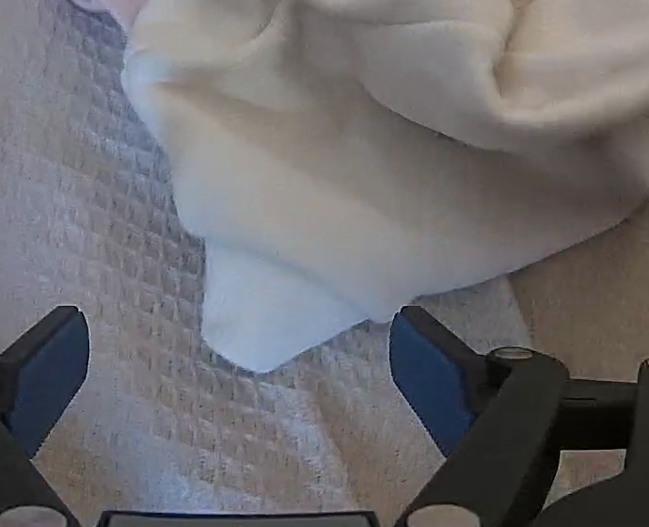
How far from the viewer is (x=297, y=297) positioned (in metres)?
0.233

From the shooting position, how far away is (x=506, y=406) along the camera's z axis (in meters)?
0.090

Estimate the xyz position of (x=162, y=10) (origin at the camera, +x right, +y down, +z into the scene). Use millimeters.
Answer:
(-57, -88, 232)

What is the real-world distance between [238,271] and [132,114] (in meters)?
0.078

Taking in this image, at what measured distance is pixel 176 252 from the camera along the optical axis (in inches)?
9.56

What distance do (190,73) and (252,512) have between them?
0.146 metres

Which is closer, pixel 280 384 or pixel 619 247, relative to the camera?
pixel 280 384

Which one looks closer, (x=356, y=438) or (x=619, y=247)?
(x=356, y=438)

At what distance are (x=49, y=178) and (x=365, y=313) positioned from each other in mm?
118

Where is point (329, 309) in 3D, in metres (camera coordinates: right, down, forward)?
(0.002, 0.015, 0.237)

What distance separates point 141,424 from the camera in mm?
216

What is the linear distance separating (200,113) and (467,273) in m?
0.108

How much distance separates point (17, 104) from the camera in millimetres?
229

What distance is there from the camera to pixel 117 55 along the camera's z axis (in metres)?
0.254

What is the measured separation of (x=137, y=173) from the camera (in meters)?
0.246

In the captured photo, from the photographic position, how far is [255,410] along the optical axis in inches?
9.11

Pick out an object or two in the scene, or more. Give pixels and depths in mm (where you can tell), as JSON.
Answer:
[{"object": "quilted white cover", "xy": [33, 183], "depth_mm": 225}, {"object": "crumpled cream garment", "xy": [446, 88]}]
